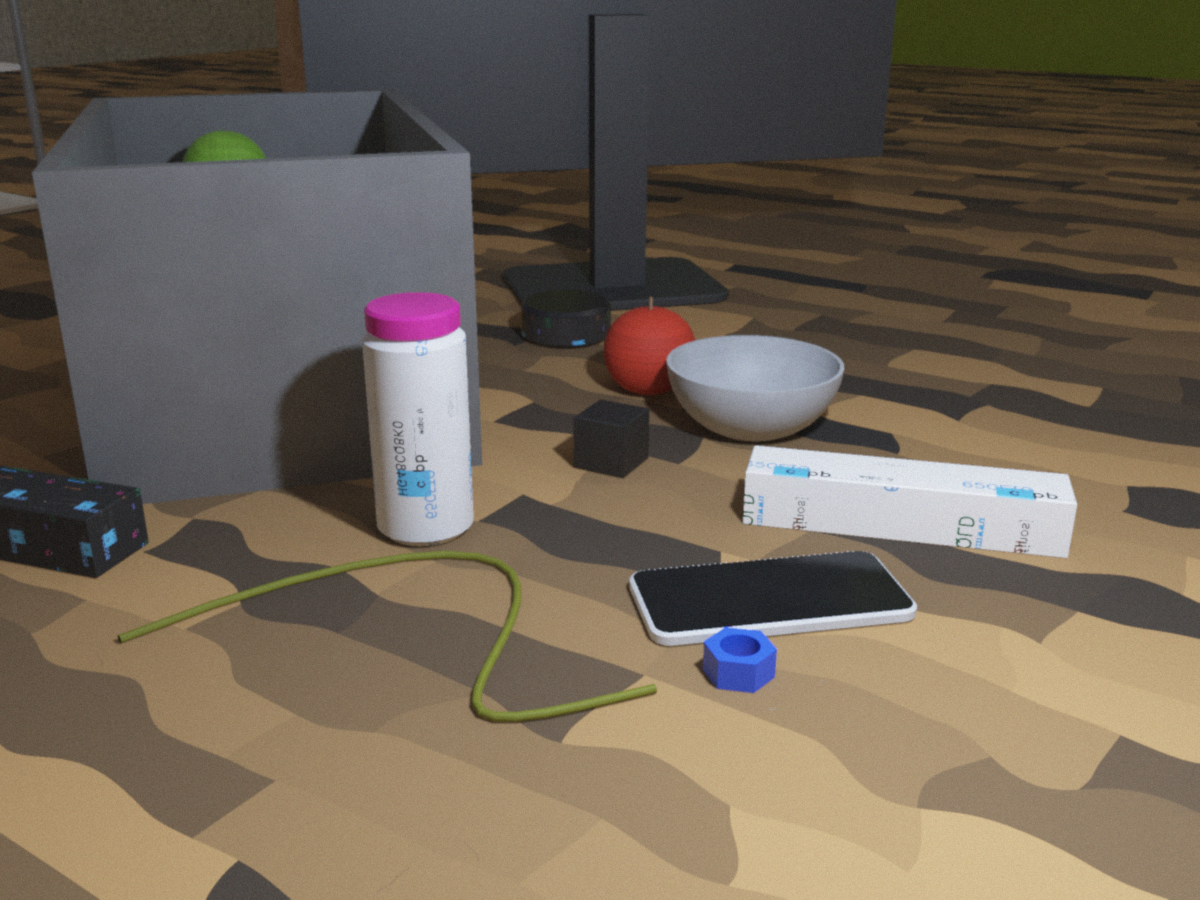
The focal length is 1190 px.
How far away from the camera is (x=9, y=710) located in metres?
0.578

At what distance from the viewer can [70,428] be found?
0.914 metres

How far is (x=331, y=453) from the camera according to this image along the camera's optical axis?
815 mm

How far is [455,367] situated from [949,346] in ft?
1.896

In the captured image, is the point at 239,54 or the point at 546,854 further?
the point at 239,54

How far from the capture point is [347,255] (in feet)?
2.517

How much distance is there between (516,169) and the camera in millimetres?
1209

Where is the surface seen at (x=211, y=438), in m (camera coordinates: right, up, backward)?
(-0.258, 0.008, -0.787)

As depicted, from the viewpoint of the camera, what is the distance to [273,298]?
2.507ft

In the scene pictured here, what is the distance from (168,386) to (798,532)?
41.6cm

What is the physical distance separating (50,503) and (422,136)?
36.8cm

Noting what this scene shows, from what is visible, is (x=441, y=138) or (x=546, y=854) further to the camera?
(x=441, y=138)

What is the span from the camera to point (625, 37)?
116.0 cm

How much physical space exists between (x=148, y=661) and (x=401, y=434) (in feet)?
0.614

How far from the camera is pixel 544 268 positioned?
1327mm

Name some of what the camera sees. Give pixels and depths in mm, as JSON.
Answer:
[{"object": "jar", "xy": [418, 417], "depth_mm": 696}, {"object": "nut", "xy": [739, 659], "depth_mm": 589}]

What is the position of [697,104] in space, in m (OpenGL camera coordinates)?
(0.101, 0.358, -1.230)

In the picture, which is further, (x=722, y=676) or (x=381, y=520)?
(x=381, y=520)
